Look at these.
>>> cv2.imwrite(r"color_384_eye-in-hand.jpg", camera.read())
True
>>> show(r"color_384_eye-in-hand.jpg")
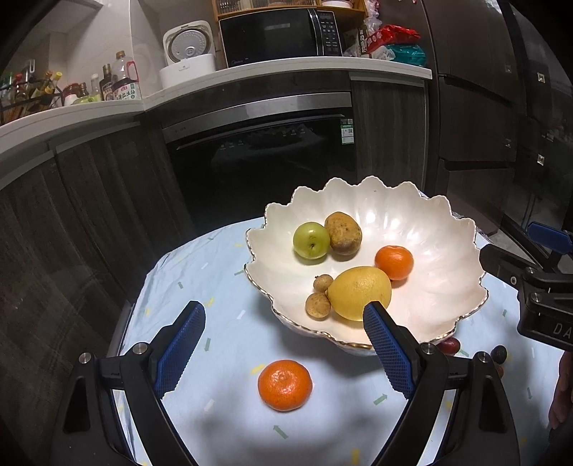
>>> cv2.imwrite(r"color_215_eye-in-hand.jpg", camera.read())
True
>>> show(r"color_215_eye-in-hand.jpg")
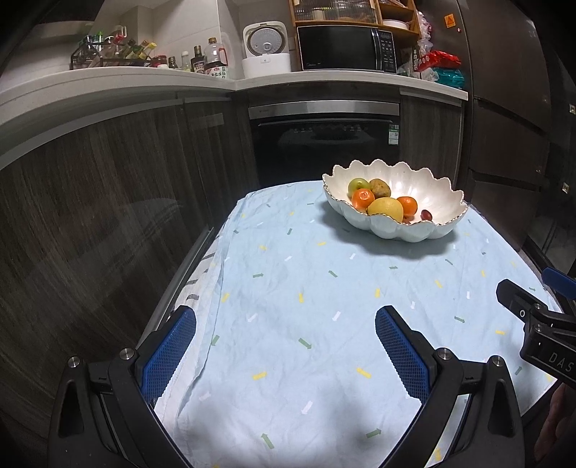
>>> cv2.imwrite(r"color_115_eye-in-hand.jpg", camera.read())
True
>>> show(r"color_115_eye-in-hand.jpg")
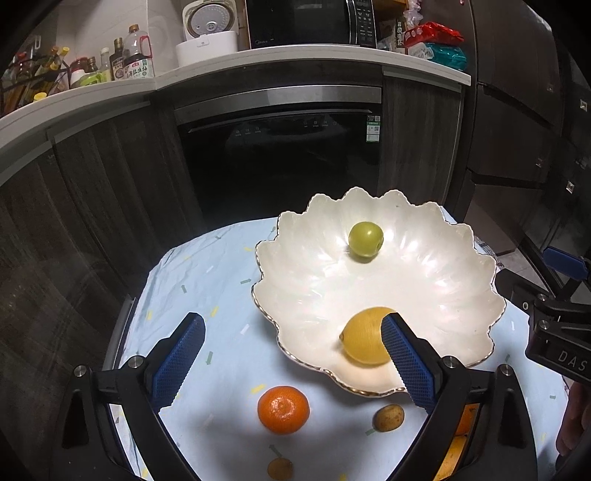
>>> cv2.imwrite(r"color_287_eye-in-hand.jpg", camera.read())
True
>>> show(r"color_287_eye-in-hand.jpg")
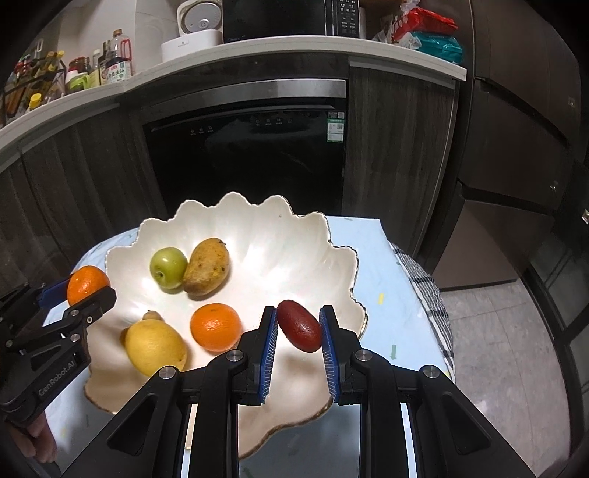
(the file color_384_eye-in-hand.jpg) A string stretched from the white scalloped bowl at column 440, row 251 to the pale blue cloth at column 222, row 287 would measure 30.2cm.
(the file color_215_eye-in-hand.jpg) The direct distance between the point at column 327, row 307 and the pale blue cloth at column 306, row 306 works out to 2.4cm.
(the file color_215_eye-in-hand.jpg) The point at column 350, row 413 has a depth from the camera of 14.4cm.
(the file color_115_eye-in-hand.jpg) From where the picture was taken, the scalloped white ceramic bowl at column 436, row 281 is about 26.0cm away.
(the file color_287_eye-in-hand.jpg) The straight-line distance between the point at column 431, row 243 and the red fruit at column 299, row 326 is 79.5cm.
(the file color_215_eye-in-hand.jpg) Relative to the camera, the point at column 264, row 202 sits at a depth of 48.5cm.
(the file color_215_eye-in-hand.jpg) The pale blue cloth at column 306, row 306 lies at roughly 25.3cm from the camera.
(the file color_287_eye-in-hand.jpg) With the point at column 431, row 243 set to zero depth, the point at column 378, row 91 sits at -28.0cm.
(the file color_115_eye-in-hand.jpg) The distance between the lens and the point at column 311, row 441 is 15.1cm.
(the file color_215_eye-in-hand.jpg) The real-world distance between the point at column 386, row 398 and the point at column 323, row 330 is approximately 10.1cm.
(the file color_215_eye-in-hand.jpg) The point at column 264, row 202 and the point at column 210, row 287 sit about 25.6cm from each other.
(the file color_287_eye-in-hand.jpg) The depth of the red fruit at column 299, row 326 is 10.4cm.
